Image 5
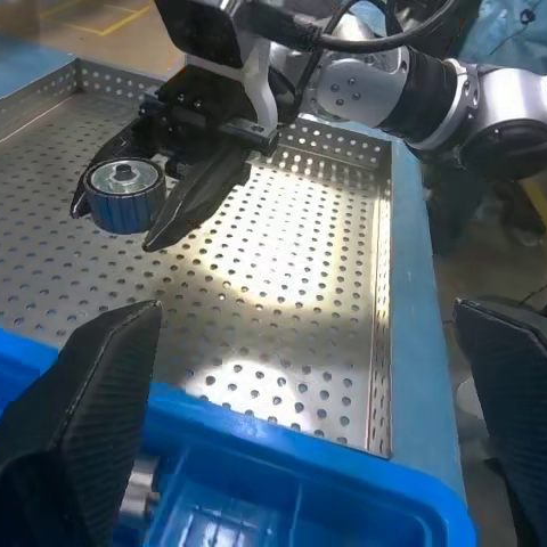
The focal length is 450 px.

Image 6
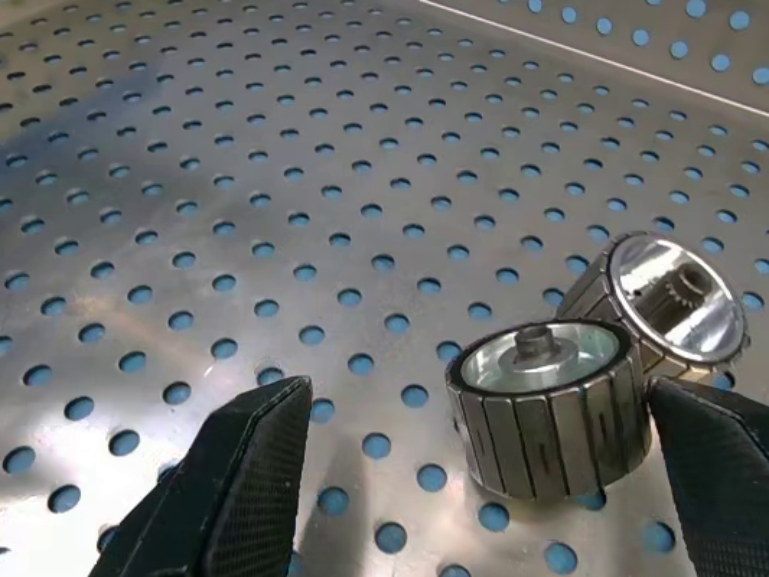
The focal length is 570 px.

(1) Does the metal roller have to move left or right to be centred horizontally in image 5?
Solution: right
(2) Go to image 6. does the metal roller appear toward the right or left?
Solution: right
